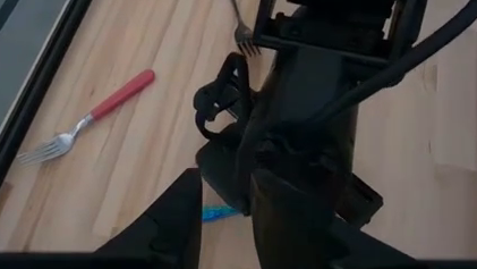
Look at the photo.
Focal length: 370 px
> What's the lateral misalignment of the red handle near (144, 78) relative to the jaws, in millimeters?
Probably 84 mm to the left.
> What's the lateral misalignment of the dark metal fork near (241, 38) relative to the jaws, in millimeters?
Probably 43 mm to the right.
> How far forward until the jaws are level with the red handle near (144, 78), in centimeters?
Around 37.1 cm forward.
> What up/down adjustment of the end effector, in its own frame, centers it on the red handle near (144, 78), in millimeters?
It's 50 mm down.
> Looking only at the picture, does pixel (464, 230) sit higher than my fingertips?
No.
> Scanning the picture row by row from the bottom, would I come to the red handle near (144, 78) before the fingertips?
No.
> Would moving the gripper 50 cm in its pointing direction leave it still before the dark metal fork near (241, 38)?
No.
